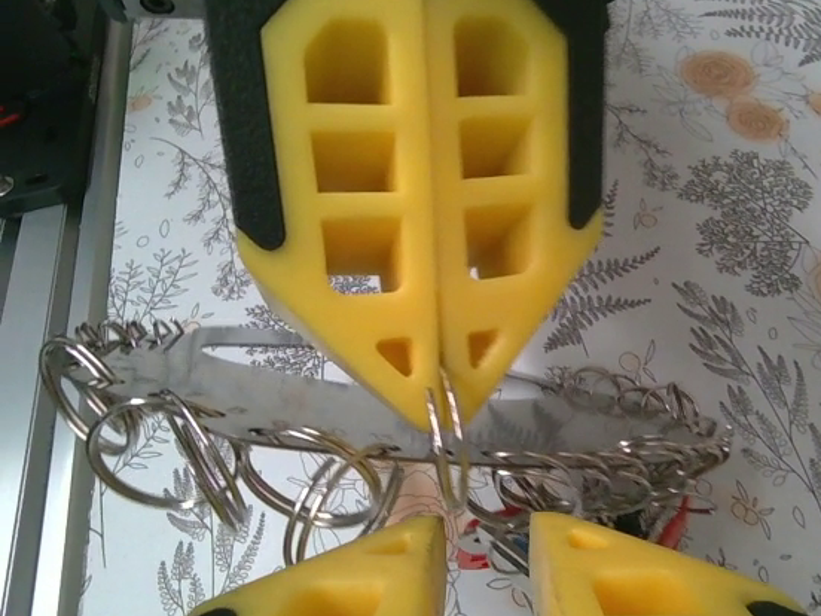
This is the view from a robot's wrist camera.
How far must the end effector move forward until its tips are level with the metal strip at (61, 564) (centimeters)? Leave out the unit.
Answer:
7.3
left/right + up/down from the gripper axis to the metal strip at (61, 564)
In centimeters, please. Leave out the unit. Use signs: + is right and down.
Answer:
[-14.3, 8.6]
